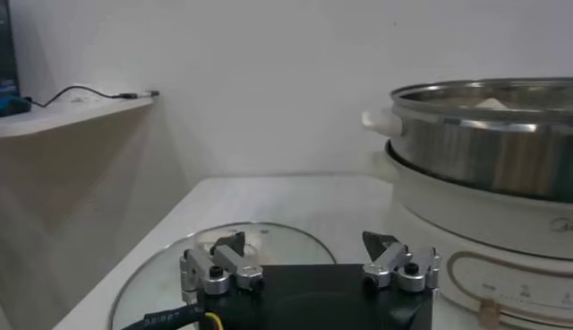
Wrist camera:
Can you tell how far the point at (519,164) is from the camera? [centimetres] 24.1 centimetres
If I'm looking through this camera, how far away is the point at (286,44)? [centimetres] 63.4 centimetres
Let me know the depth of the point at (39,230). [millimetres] 899 millimetres
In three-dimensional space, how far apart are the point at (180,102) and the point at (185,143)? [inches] 3.9 inches
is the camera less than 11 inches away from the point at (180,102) no
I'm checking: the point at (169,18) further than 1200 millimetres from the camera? no
